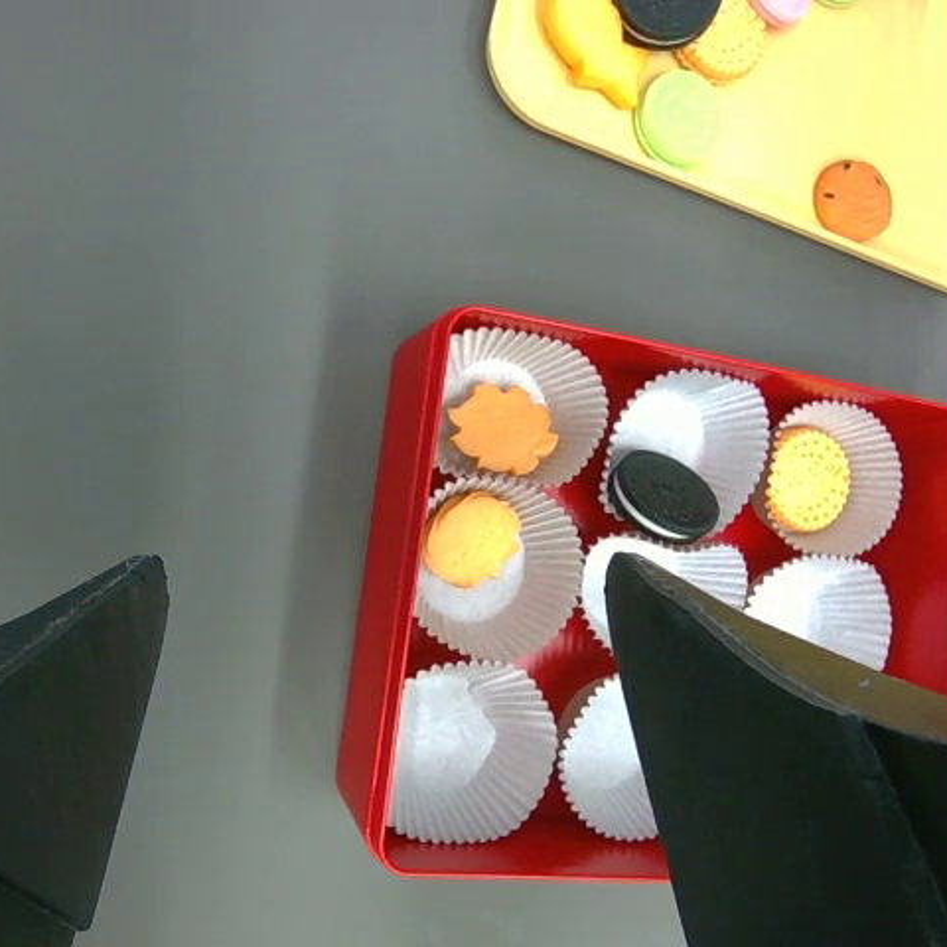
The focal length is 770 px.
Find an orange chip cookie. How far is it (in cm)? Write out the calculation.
Location: (502, 435)
Opposite edges: (471, 397), (538, 464)
Span in the image = √((538 - 471)² + (464 - 397)²) = 95 px
Physical span ≈ 3.8 cm
Depth = focal length · physical span / span in the image = 770 · 3.8 / 95 = 30.8 cm
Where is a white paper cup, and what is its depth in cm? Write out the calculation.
Location: (476, 738)
Opposite edges: (467, 841), (483, 664)
Span in the image = √((483 - 467)² + (841 - 664)²) = 178 px
Physical span ≈ 6.9 cm
Depth = focal length · physical span / span in the image = 770 · 6.9 / 178 = 29.8 cm
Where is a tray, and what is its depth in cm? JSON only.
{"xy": [888, 83], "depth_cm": 38.7}
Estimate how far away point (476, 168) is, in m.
0.33
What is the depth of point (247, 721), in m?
0.31
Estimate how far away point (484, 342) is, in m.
0.31
